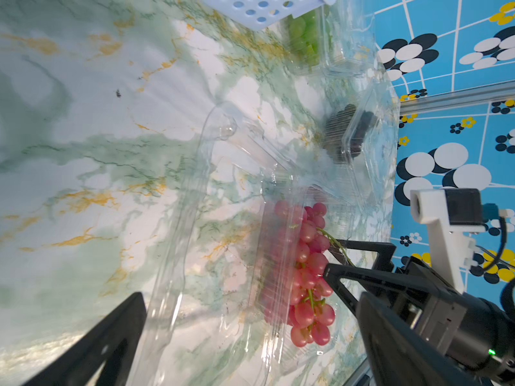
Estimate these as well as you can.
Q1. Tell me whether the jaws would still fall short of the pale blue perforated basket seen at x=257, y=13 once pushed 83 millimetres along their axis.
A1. yes

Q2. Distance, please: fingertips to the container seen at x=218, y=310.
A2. roughly 135 millimetres

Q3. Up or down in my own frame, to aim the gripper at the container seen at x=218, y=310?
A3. Move the gripper down.

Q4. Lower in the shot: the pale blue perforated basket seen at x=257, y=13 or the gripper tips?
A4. In the shot, the gripper tips appear lower than the pale blue perforated basket seen at x=257, y=13.

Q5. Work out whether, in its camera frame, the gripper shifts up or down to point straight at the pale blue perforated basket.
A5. Move the hand up.

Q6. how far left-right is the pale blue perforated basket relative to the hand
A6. 9 millimetres to the right, approximately.

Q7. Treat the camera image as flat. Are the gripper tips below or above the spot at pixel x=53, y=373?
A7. In the camera image, the gripper tips are above the spot at pixel x=53, y=373.

